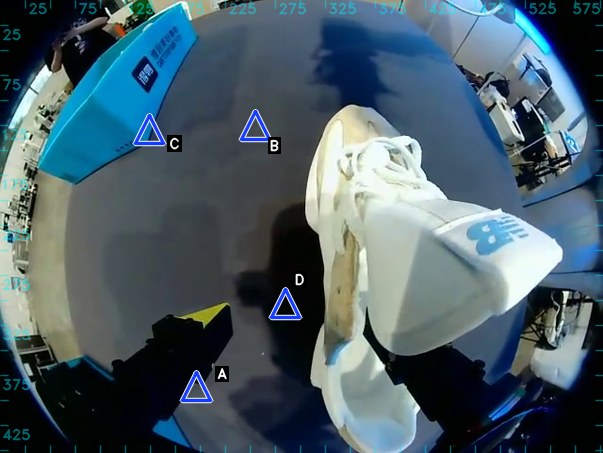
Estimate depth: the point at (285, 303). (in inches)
7.3 in
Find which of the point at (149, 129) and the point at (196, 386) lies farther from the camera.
the point at (149, 129)
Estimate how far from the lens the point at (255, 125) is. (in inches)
8.4 in
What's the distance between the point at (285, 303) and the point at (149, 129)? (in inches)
12.5 in
